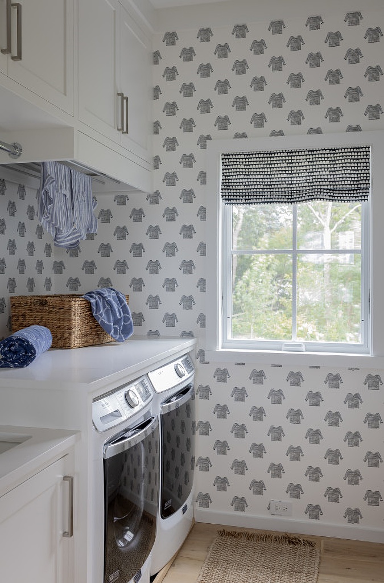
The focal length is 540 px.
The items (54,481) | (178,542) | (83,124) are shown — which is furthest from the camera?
(178,542)

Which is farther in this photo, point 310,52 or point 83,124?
point 310,52

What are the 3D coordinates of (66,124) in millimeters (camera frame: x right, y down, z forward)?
(-438, -580, 1866)

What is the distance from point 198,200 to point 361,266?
2.90 feet

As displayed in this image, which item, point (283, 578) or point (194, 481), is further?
point (194, 481)

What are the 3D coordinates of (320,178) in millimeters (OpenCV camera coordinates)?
(630, -554, 2625)

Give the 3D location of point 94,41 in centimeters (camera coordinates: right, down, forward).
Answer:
(-38, -97, 209)

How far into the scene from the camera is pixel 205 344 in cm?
276

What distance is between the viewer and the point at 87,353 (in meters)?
2.12

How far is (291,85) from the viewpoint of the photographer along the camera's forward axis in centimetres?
264

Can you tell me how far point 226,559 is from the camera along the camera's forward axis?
2408 mm

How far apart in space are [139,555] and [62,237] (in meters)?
1.28

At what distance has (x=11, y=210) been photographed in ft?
7.90

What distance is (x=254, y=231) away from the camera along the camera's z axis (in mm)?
2785

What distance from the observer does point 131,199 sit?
9.33 ft

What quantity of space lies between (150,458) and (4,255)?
1.10 meters

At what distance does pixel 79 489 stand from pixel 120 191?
1619mm

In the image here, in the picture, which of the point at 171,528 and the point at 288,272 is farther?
the point at 288,272

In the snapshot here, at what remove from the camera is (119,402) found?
1725mm

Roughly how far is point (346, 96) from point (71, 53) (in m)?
1.36

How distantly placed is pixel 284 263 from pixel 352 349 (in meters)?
0.55

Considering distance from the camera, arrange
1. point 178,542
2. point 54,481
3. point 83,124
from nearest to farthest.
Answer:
point 54,481 → point 83,124 → point 178,542

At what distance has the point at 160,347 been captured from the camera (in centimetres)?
235
